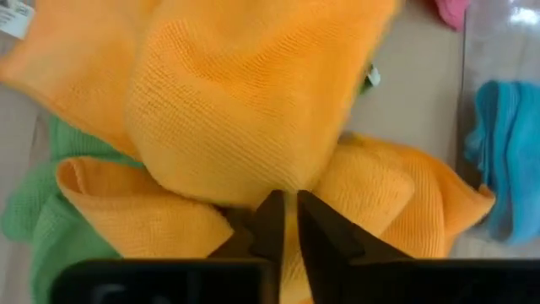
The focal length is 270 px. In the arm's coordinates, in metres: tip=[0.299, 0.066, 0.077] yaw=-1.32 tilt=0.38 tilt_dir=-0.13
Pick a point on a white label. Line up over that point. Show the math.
White label: at (13, 15)
Spot straight below the gripper: (263, 178)
Error right in the picture ≈ -0.158 m
Error up in the picture ≈ 0.104 m
Picture right, in the arm's axes = (cos(yaw), sin(yaw)) = (cos(-1.32), sin(-1.32)) = (0.248, -0.969)
Picture up, in the arm's axes = (-sin(yaw), cos(yaw)) = (0.969, 0.248)
Move = error right · picture right + error up · picture up = -0.158 · (0.248, -0.969) + 0.104 · (0.969, 0.248) = (0.062, 0.179) m
New position = tip + move = (0.299, 0.066) + (0.062, 0.179) = (0.361, 0.245) m
Length of the move = √(0.062² + 0.179²) = 0.189 m
Lined up already (within 0.02 m)? 0.189 ≥ 0.02, so no
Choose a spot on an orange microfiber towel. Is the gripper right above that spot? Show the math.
Orange microfiber towel: at (396, 191)
Spot straight below the gripper: (263, 178)
Error right in the picture ≈ 0.056 m
Error up in the picture ≈ 0.000 m
Picture right, in the arm's axes = (cos(yaw), sin(yaw)) = (cos(-1.32), sin(-1.32)) = (0.248, -0.969)
Picture up, in the arm's axes = (-sin(yaw), cos(yaw)) = (0.969, 0.248)
Move = error right · picture right + error up · picture up = 0.056 · (0.248, -0.969) + 0.000 · (0.969, 0.248) = (0.014, -0.054) m
New position = tip + move = (0.299, 0.066) + (0.014, -0.054) = (0.313, 0.012) m
Length of the move = √(0.014² + (-0.054)²) = 0.056 m
Lined up (within 0.02 m)? 0.056 ≥ 0.02, so no
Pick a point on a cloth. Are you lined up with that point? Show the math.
Cloth: at (501, 144)
Spot straight below the gripper: (263, 178)
Error right in the picture ≈ 0.169 m
Error up in the picture ≈ 0.025 m
Picture right, in the arm's axes = (cos(yaw), sin(yaw)) = (cos(-1.32), sin(-1.32)) = (0.248, -0.969)
Picture up, in the arm's axes = (-sin(yaw), cos(yaw)) = (0.969, 0.248)
Move = error right · picture right + error up · picture up = 0.169 · (0.248, -0.969) + 0.025 · (0.969, 0.248) = (0.066, -0.158) m
New position = tip + move = (0.299, 0.066) + (0.066, -0.158) = (0.365, -0.092) m
Length of the move = √(0.066² + (-0.158)²) = 0.171 m
Lined up (within 0.02 m)? 0.171 ≥ 0.02, so no
